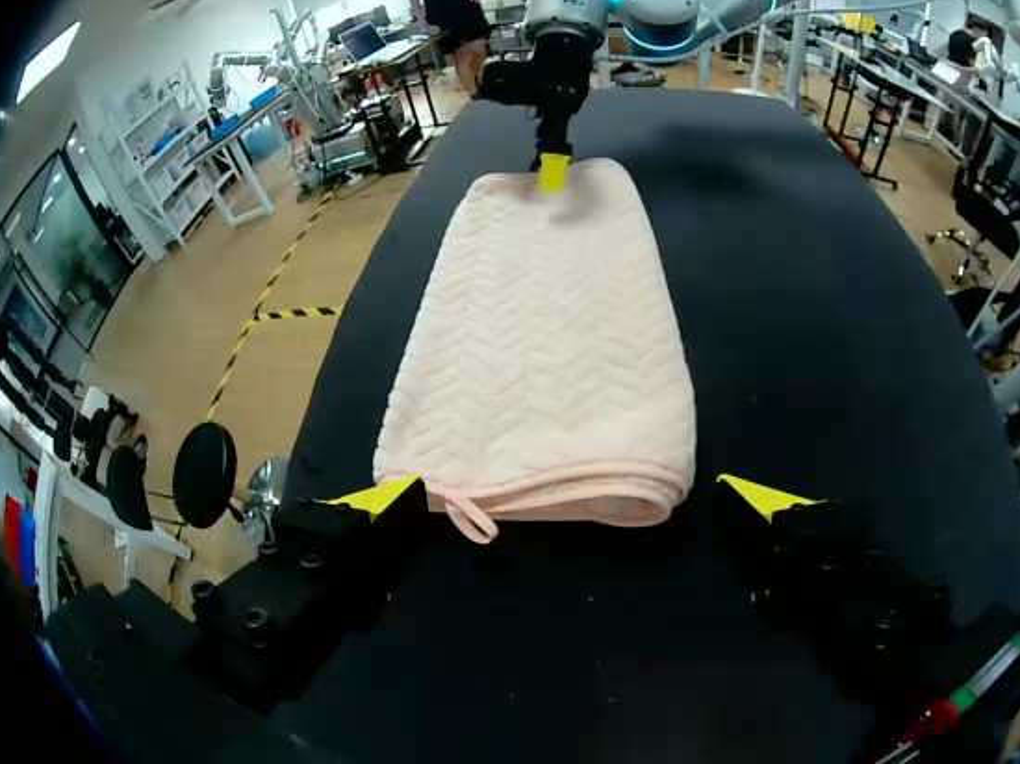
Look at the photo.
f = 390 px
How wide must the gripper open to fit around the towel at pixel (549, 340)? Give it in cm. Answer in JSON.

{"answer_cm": 20.6}

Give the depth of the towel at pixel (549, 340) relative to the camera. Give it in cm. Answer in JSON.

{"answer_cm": 28.3}

